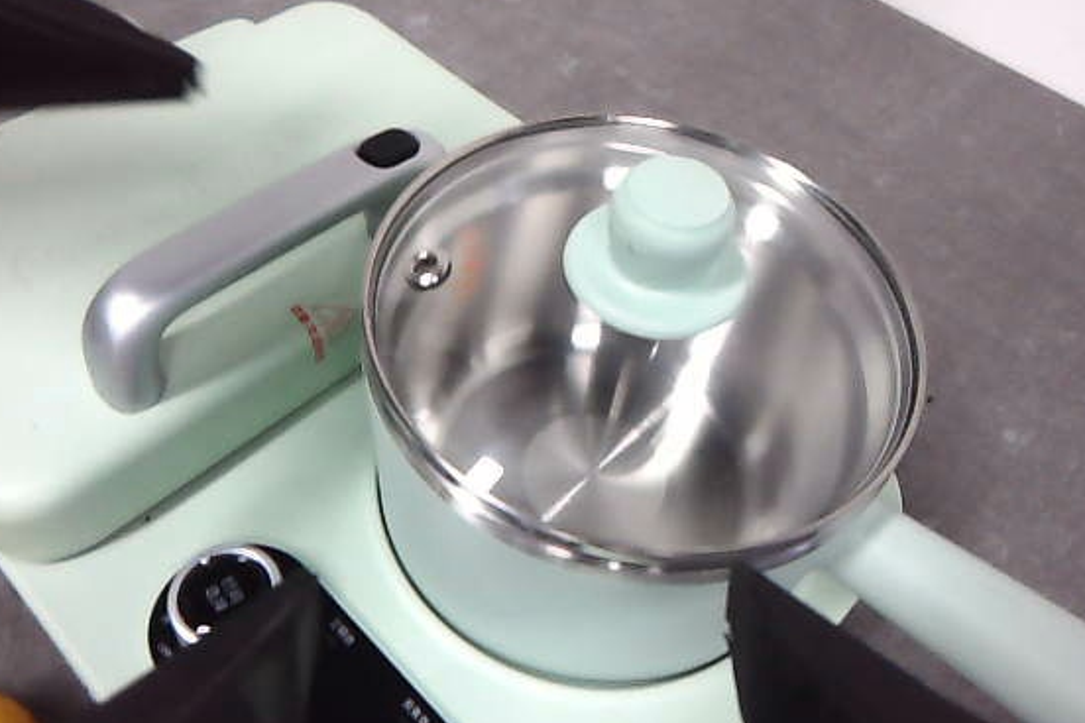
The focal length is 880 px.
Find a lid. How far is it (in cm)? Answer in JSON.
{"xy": [616, 386], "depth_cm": 28.0}
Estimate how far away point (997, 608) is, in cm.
23.3
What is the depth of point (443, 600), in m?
0.273
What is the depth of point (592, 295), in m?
0.227
